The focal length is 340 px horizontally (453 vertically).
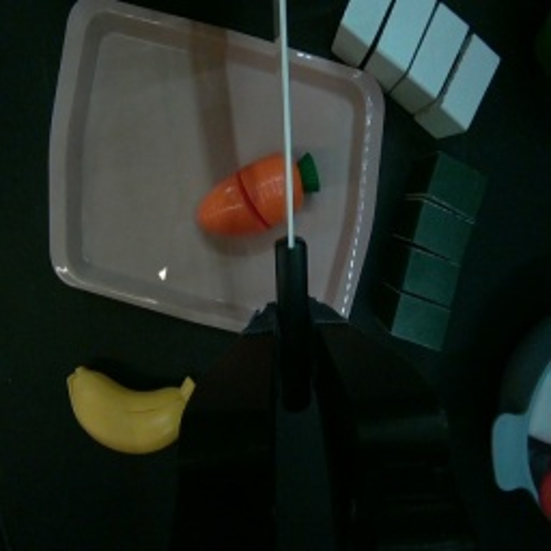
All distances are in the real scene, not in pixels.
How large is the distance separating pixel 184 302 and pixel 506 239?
233 mm

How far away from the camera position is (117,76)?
22.7 centimetres

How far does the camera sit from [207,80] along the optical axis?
229 mm

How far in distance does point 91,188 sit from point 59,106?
4.3 cm

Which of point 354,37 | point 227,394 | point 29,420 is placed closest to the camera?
point 227,394

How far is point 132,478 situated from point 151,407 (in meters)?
0.060

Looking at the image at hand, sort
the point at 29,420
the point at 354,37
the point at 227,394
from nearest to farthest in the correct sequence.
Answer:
1. the point at 227,394
2. the point at 354,37
3. the point at 29,420

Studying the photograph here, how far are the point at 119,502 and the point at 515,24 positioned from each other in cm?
39.0

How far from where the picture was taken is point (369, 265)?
0.800 ft

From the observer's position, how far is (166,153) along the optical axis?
0.769ft

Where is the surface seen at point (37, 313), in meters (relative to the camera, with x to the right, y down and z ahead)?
(-0.173, 0.020, 0.244)

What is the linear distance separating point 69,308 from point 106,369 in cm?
4.2

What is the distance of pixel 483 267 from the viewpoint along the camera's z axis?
0.241 meters

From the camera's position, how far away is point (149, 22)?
21.8 cm

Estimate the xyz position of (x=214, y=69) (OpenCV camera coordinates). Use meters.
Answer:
(-0.041, -0.105, 0.228)

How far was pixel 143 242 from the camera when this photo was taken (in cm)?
24.1

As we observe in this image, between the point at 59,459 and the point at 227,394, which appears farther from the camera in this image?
the point at 59,459

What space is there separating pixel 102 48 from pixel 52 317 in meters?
0.146

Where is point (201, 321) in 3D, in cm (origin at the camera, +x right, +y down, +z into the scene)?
(-5.2, 2.4, 24.0)

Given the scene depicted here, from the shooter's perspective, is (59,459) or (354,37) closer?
(354,37)

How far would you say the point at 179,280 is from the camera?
244mm

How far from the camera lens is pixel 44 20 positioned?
0.228 metres

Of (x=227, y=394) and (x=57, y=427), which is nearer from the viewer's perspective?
(x=227, y=394)
